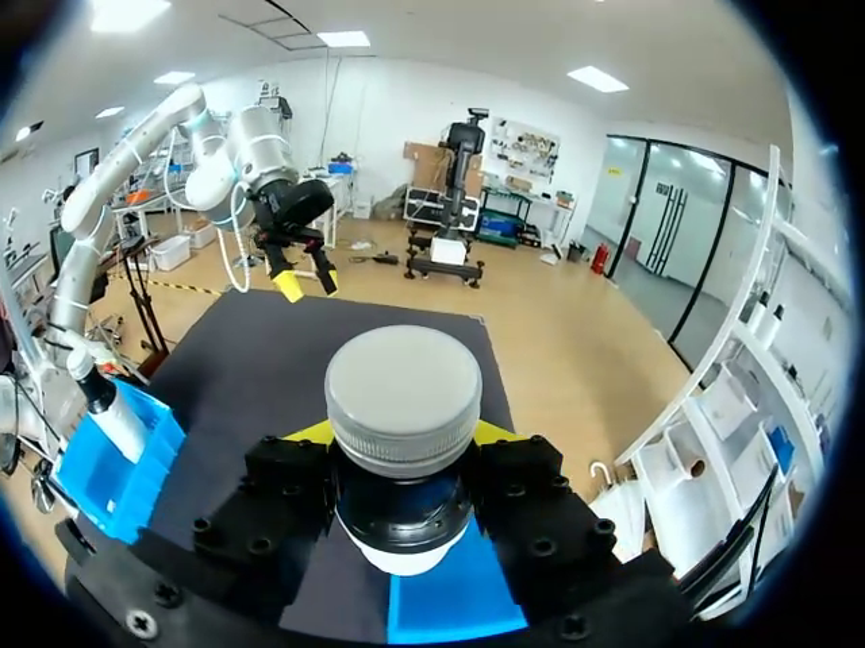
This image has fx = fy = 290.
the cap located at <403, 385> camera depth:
7.4cm
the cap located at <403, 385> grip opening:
4.1cm
